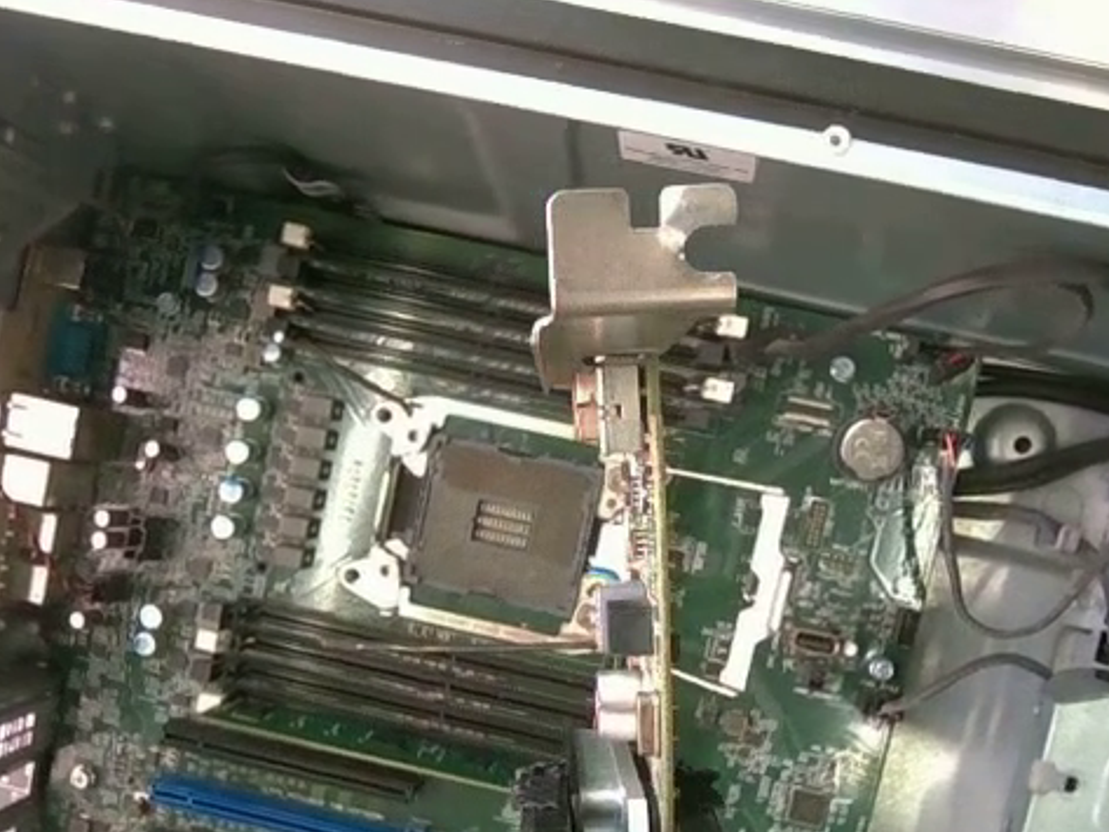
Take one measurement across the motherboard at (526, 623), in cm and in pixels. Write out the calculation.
True size ≈ 29.2 cm
Edge pixels: (50, 595), (906, 647)
Size in the image = √((906 − 50)² + (647 − 595)²) = 858 px
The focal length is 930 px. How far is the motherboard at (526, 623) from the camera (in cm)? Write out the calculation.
Distance = focal length × true size / size in the image = 930 × 29.2 / 858 = 31.7 cm
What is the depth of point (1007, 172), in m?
0.157
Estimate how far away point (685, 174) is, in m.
0.209
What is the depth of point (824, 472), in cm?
30.6
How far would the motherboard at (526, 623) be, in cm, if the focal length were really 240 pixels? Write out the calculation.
Distance = focal length × true size / size in the image = 240 × 29.2 / 858 = 8.2 cm
